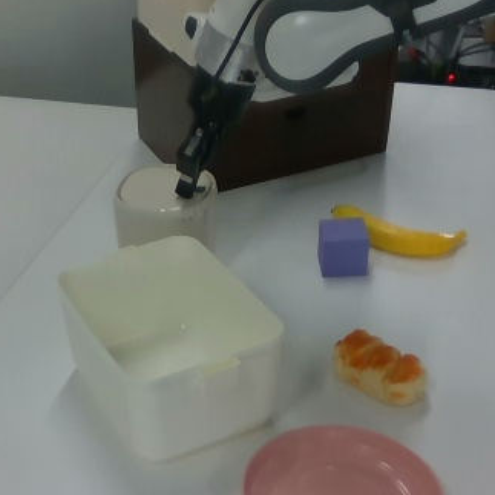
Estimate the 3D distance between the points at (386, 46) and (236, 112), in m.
0.236
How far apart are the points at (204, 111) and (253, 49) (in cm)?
9.6
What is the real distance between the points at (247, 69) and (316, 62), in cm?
14.7
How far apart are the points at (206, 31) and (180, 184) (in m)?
0.205
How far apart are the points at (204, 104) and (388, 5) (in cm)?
27.1
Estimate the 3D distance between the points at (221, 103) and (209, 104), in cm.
1.5
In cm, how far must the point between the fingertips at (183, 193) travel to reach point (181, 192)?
1.6
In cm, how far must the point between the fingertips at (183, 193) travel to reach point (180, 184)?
2.4
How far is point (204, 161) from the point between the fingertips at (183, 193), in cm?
6.9
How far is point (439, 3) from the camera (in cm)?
86.3
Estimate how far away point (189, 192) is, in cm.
120.1
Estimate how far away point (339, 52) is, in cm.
91.1
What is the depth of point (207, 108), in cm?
109.5
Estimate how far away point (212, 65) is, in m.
1.060
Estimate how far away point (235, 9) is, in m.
1.018
